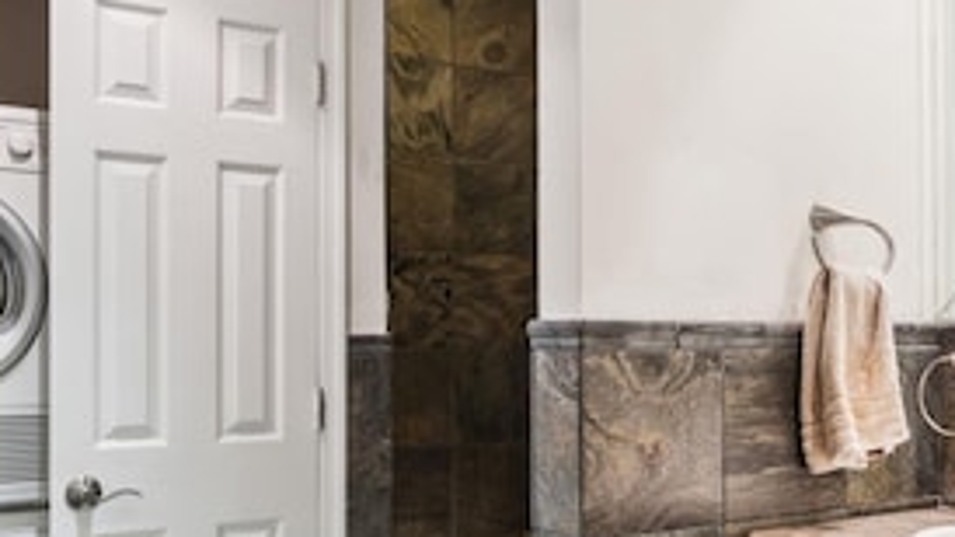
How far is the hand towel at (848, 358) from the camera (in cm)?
183.9
